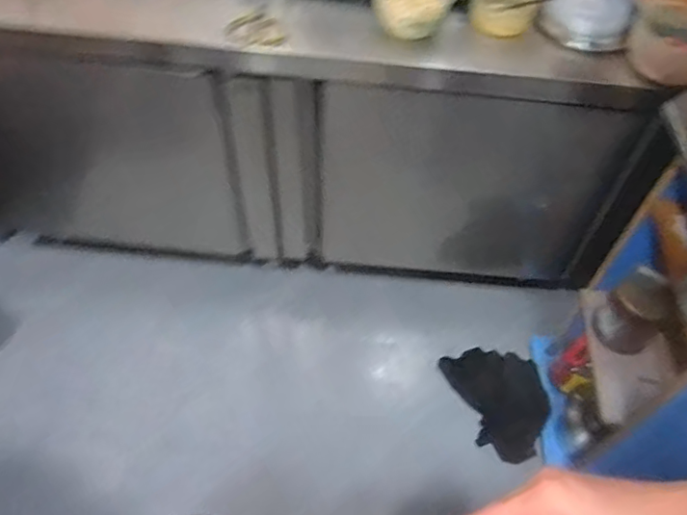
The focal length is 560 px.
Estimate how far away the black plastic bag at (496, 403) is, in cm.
142.8
